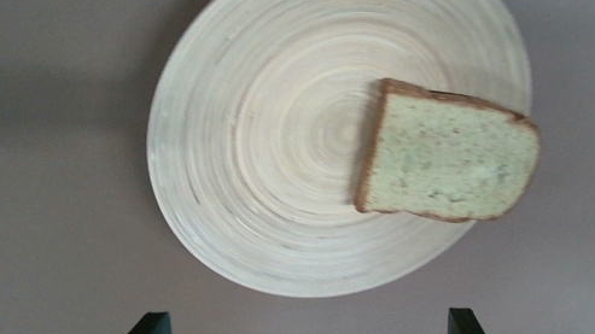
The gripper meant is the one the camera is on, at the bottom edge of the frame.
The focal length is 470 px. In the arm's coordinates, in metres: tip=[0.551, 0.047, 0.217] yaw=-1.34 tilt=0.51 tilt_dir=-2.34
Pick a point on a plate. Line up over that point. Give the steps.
Plate: pixel (261, 112)
Spot straight below the gripper: (242, 96)
Offset right in the picture ≈ 0.012 m
Offset up in the picture ≈ -0.017 m
Picture right, in the arm's axes = (cos(yaw), sin(yaw)) = (cos(-1.34), sin(-1.34)) = (0.229, -0.973)
Picture up, in the arm's axes = (-sin(yaw), cos(yaw)) = (0.973, 0.229)
Move = offset right × picture right + offset up × picture up = 0.012 × (0.229, -0.973) + (-0.017) × (0.973, 0.229) = (-0.014, -0.016) m
Goal = tip + move = (0.551, 0.047) + (-0.014, -0.016) = (0.537, 0.031) m
Distance to move = √((-0.014)² + (-0.016)²) = 0.021 m
Lined up to begin with (within 0.02 m)? 0.021 ≥ 0.02, so no
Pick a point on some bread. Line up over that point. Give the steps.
Bread: pixel (451, 158)
Spot straight below the gripper: (242, 96)
Offset right in the picture ≈ 0.161 m
Offset up in the picture ≈ -0.069 m
Picture right, in the arm's axes = (cos(yaw), sin(yaw)) = (cos(-1.34), sin(-1.34)) = (0.229, -0.973)
Picture up, in the arm's axes = (-sin(yaw), cos(yaw)) = (0.973, 0.229)
Move = offset right × picture right + offset up × picture up = 0.161 × (0.229, -0.973) + (-0.069) × (0.973, 0.229) = (-0.030, -0.172) m
Goal = tip + move = (0.551, 0.047) + (-0.030, -0.172) = (0.521, -0.125) m
Distance to move = √((-0.030)² + (-0.172)²) = 0.175 m
Lined up to begin with (within 0.02 m)? 0.175 ≥ 0.02, so no
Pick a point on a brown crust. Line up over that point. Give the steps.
Brown crust: pixel (390, 86)
Spot straight below the gripper: (242, 96)
Offset right in the picture ≈ 0.112 m
Offset up in the picture ≈ -0.005 m (as if seen from straight overhead; perspective puts the point's pixel above the landing spot)
Picture right, in the arm's axes = (cos(yaw), sin(yaw)) = (cos(-1.34), sin(-1.34)) = (0.229, -0.973)
Picture up, in the arm's axes = (-sin(yaw), cos(yaw)) = (0.973, 0.229)
Move = offset right × picture right + offset up × picture up = 0.112 × (0.229, -0.973) + (-0.005) × (0.973, 0.229) = (0.021, -0.110) m
Goal = tip + move = (0.551, 0.047) + (0.021, -0.110) = (0.572, -0.063) m
Distance to move = √(0.021² + (-0.110)²) = 0.112 m
Lined up to begin with (within 0.02 m)? 0.112 ≥ 0.02, so no
